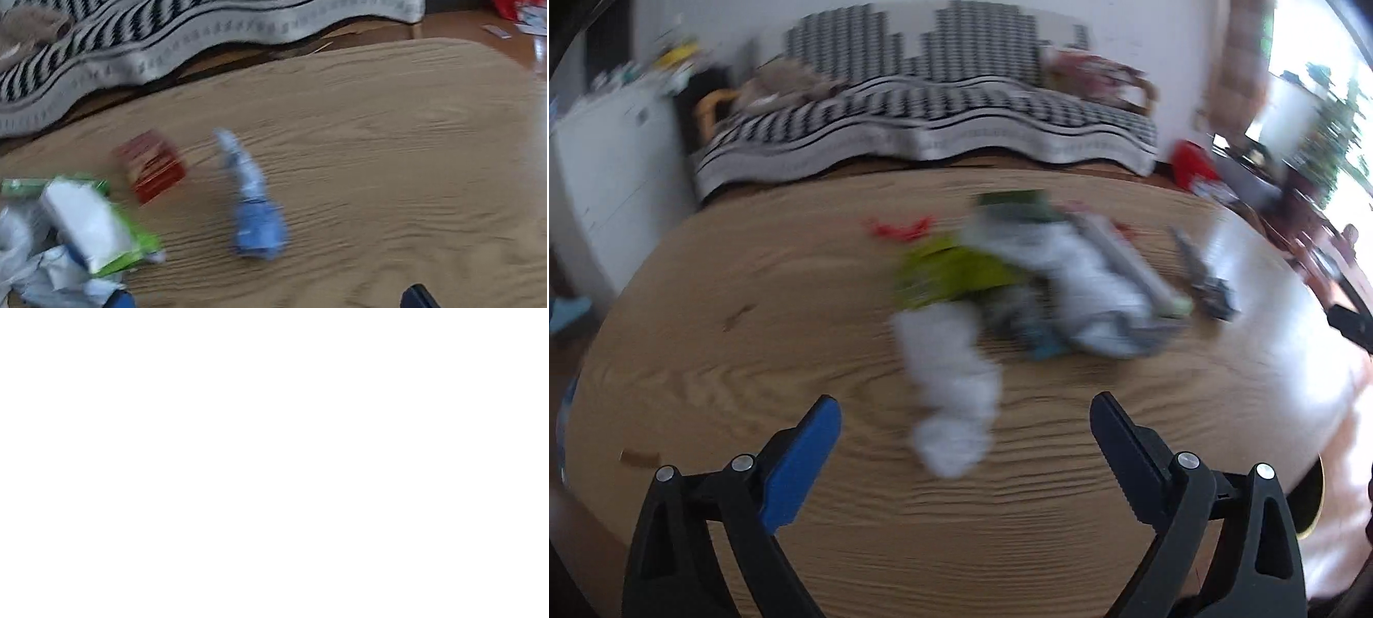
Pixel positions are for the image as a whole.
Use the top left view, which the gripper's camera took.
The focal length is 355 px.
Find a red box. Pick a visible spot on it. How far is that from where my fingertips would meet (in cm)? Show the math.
Where the fingertips would meet: pixel (273, 295), depth ~ 12.9 cm
Red box: pixel (153, 166), depth ~ 34.4 cm
Forward = object depth - fingertip depth = 34.4 - 12.9 = 21.5 cm
Right of the fingertips ~ -11.9 cm
Down from the fingertips ~ -6.8 cm
Total distance = sqrt(forward**2 + right**2 + down**2) = sqrt(21.5**2 + (-11.9)**2 + (-6.8)**2) = 25.5 cm
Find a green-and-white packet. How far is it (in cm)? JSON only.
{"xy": [96, 227], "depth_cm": 26.4}
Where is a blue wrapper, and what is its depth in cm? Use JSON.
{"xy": [254, 204], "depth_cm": 26.6}
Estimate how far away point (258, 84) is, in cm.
47.1
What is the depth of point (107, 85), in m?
0.952
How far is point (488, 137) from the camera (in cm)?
30.7
